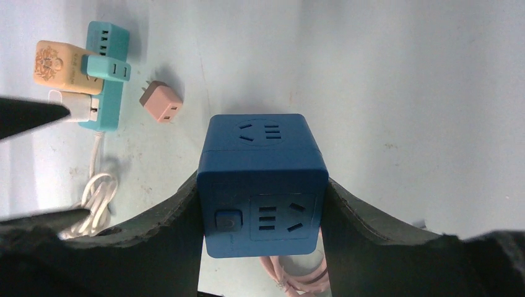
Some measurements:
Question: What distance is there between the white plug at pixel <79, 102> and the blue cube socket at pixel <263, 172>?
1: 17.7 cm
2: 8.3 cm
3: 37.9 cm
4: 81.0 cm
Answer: 3

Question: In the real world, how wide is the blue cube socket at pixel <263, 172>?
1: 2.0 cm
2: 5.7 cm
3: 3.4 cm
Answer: 2

